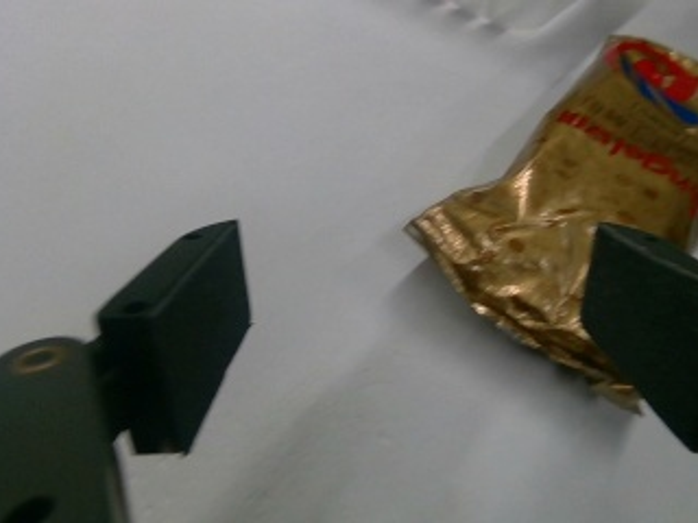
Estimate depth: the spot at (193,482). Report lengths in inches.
5.3 inches
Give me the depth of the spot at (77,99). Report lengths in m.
0.236 meters
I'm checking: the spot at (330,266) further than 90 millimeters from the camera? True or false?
True
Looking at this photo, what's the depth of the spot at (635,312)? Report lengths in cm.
8.5 centimeters
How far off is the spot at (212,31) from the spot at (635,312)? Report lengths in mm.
273 millimeters
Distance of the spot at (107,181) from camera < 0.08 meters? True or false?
False
